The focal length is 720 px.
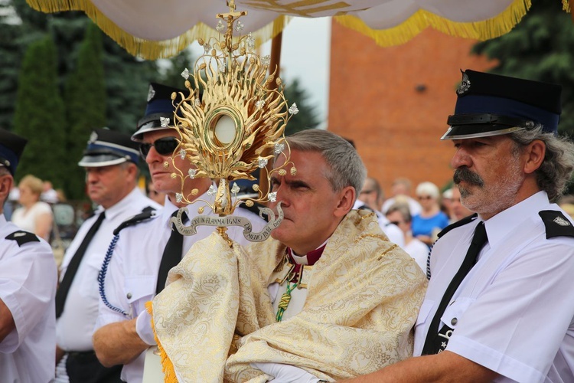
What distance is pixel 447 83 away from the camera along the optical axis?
2558 centimetres

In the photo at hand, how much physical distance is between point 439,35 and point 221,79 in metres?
23.7

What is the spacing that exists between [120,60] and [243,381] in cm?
2571

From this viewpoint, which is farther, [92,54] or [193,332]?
[92,54]

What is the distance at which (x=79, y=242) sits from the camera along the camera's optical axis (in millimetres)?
5684

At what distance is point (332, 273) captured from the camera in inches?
118

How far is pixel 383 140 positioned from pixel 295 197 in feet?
79.9

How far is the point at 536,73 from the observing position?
16.3 metres

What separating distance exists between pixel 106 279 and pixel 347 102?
23.8 meters

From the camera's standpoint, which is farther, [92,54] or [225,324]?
[92,54]

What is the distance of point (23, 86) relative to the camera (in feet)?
80.6

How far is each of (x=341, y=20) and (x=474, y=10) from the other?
2.96 ft

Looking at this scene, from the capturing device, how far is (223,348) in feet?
8.79

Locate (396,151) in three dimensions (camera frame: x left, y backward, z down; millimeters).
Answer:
(-4134, -27141, -1512)

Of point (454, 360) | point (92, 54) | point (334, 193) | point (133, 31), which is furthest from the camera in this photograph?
point (92, 54)

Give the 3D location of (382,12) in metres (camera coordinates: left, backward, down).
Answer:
(-0.56, -4.24, -1.05)

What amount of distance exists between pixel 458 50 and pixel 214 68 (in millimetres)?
23799

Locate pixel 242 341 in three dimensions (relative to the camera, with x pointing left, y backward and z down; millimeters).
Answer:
(169, -2771, 575)

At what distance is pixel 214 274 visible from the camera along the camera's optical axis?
2764 mm

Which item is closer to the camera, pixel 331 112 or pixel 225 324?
pixel 225 324

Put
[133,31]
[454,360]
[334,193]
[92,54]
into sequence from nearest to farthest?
[454,360], [334,193], [133,31], [92,54]

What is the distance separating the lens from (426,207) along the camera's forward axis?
996cm

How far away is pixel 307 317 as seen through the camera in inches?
110
